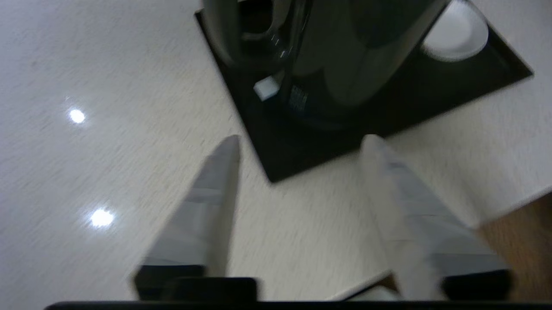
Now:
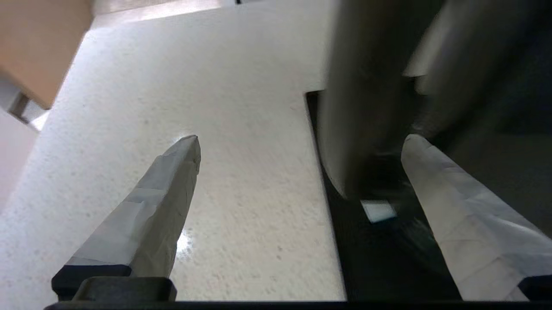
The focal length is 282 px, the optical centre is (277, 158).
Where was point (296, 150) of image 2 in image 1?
[198, 65]
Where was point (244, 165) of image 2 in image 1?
[154, 85]
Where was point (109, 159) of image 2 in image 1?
[5, 106]
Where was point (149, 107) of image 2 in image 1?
[32, 48]
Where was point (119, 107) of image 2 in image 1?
out of view
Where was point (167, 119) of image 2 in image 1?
[59, 56]
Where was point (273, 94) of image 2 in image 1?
[165, 19]
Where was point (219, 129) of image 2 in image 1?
[120, 58]
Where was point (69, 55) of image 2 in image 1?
out of view
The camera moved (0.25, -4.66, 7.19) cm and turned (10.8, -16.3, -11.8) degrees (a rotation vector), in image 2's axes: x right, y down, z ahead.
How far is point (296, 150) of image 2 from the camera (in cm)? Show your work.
Same point in image 1: (198, 65)
Lens distortion: small
With the camera's turn undone = (198, 65) rotated by (-10.8, 16.3, 11.8) degrees = (295, 118)
Shift in y = 118 - 150 = -32 px
Pixels from centre = 118 - 158 = -40 px
Depth = (focal length * move down - pixels from centre * move ahead) / shift = (282 * (-4.66) - (-40) * 7.19) / (-32) = (-1314.12 - (-287.6)) / (-32) = -1026.52 / (-32) = 32.1 cm
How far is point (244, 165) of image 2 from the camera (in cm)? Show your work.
Same point in image 1: (154, 85)
Lens distortion: small
With the camera's turn undone = (154, 85) rotated by (-10.8, 16.3, 11.8) degrees = (253, 129)
Shift in y = 129 - 165 = -36 px
Pixels from centre = 129 - 158 = -29 px
Depth = (focal length * move down - pixels from centre * move ahead) / shift = (282 * (-4.66) - (-29) * 7.19) / (-36) = (-1314.12 - (-208.51)) / (-36) = -1105.61 / (-36) = 30.7 cm
